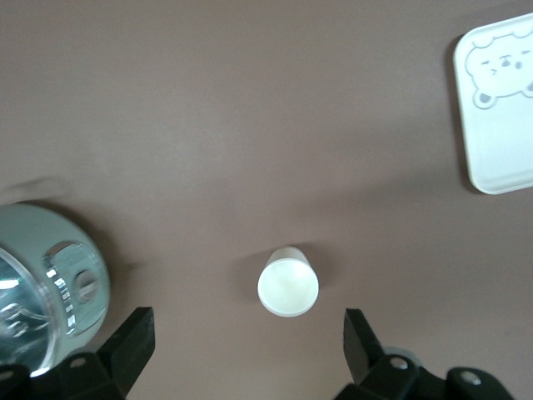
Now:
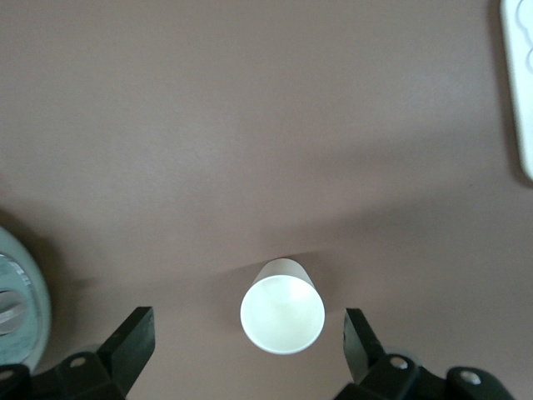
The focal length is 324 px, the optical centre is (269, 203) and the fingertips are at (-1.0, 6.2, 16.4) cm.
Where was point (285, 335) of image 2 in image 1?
[289, 303]
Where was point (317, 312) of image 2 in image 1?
[313, 286]
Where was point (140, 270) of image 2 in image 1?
[178, 256]
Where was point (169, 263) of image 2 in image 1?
[200, 251]
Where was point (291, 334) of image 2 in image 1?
[294, 302]
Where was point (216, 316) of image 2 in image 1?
[239, 292]
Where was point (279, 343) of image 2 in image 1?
[285, 308]
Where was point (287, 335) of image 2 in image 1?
[291, 303]
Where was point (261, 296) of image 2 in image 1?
[271, 276]
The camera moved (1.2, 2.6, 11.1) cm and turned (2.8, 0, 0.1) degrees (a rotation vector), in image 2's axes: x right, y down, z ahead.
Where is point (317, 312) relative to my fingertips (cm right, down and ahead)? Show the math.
Match in image 1: (313, 286)
Lens distortion: small
Without the rotation = (313, 286) rotated by (-2.8, 0, -0.1) degrees = (314, 303)
Shift in y = 303 − 312 = -9 px, too small to triangulate
Estimated depth ≈ 29.7 cm
Right of the camera = (x − centre x) × depth / focal length = (317 − 269) × 29.7 / 324 = 4.4 cm
Down from the camera = (y − centre y) × depth / focal length = (312 − 203) × 29.7 / 324 = 10.0 cm
Offset = (right, down, depth) − fingertips = (4.4, 10.0, 29.7) − (-1.0, 6.2, 16.4) = (5.4, 3.8, 13.3) cm
Between the fingers? no
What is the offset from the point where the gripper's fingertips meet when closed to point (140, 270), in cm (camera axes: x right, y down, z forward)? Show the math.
Match in image 1: (178, 256)
Lens distortion: small
Without the rotation = (178, 256) rotated by (-2.8, 0, -0.1) degrees = (177, 273)
Shift in x = 177 − 140 = 37 px
Pixels from centre = 177 − 269 = -92 px
Depth = (focal length × move right − pixels from centre × move ahead) / shift = (324 × 1.2 − (-92) × 11.1) / 37 = (388.8 − (-1021.2)) / 37 = 1410 / 37 = 38.1 cm
Right of the camera = (x − centre x) × depth / focal length = (140 − 269) × 38.1 / 324 = -15.2 cm
Down from the camera = (y − centre y) × depth / focal length = (270 − 203) × 38.1 / 324 = 7.9 cm
Offset = (right, down, depth) − fingertips = (-15.2, 7.9, 38.1) − (-1.0, 6.2, 16.4) = (-14.2, 1.7, 21.7) cm
Between the fingers? no
